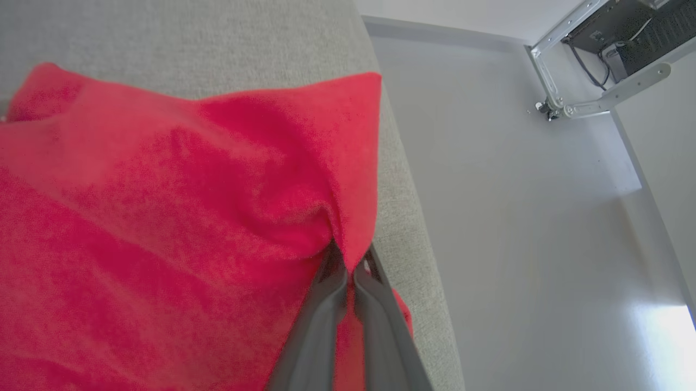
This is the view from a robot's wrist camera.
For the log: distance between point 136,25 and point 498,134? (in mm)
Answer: Close to 631 mm.
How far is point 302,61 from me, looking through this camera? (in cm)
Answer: About 22.0 cm.
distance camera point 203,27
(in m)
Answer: It's about 0.202 m away.
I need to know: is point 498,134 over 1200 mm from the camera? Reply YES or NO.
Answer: NO
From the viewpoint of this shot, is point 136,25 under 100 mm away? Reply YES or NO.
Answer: NO
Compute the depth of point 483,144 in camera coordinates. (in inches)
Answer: Approximately 22.2 in.
